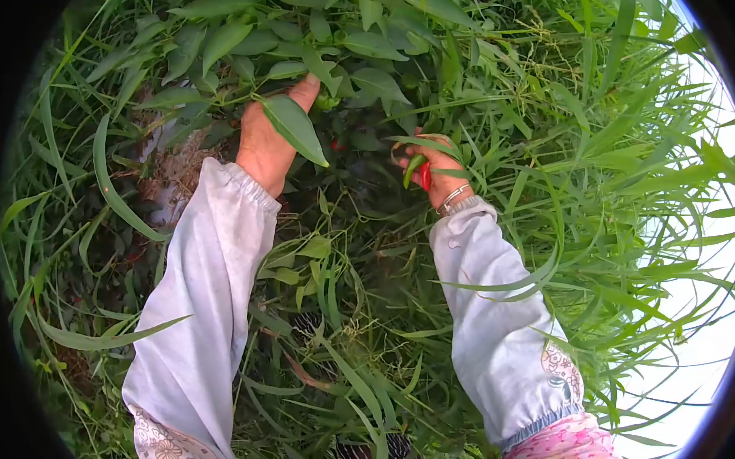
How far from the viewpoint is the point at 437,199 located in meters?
0.334

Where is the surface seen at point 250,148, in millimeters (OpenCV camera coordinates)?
(-94, -64, 175)

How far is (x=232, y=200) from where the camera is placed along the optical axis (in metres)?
0.158

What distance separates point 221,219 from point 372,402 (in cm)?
19.7

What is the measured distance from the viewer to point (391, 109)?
0.948 feet

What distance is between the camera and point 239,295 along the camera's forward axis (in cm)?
16.5

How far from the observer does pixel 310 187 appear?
46.6 cm

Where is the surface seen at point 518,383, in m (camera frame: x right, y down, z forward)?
(0.126, 0.132, 0.150)

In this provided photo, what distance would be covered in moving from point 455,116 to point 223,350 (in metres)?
0.455

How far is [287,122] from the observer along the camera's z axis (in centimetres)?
15.6

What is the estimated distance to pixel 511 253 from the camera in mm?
255

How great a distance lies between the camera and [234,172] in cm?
16.8

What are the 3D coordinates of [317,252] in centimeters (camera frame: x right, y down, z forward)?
(-7.0, 3.3, 34.7)

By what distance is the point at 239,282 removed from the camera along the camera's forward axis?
0.162 m
